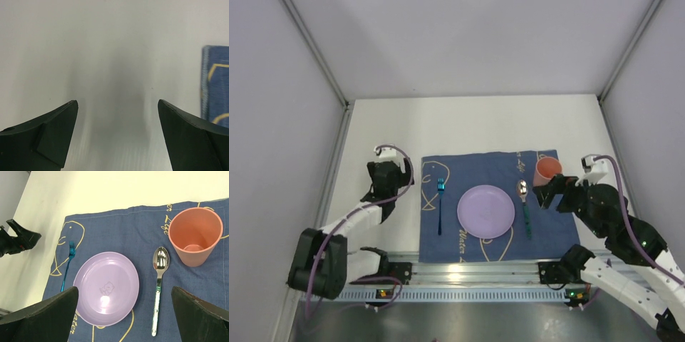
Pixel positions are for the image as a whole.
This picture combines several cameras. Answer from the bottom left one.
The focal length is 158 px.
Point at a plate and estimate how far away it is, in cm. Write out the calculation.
Pixel: (106, 288)
Opposite edges: (102, 252), (111, 324)
Size in the image = sqrt((111 - 102)^2 + (324 - 252)^2) = 73 px
Actual size: about 19.8 cm
Depth = focal length * actual size / size in the image = 158 * 19.8 / 73 = 42.9 cm
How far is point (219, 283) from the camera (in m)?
0.335
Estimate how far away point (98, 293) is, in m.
0.442
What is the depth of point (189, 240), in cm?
37.1
